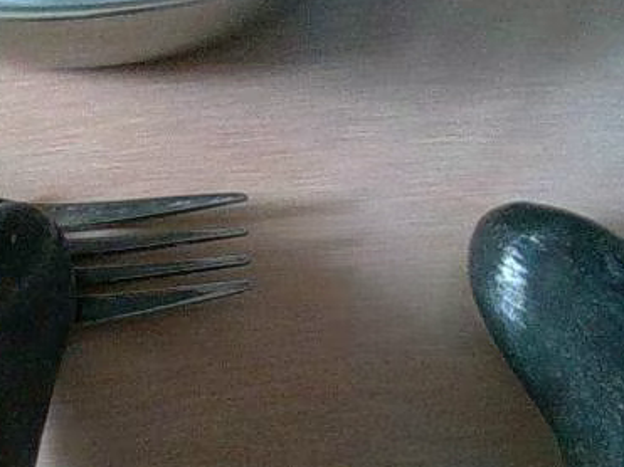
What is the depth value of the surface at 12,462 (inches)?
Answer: 2.7 inches.
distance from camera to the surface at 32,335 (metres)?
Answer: 0.076 metres.
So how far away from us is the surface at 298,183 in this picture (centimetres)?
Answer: 12.1 centimetres.
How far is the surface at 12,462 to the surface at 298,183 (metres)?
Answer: 0.068 metres.
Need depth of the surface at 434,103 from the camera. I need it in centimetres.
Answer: 13.7 centimetres.
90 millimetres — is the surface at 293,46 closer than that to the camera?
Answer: Nope.
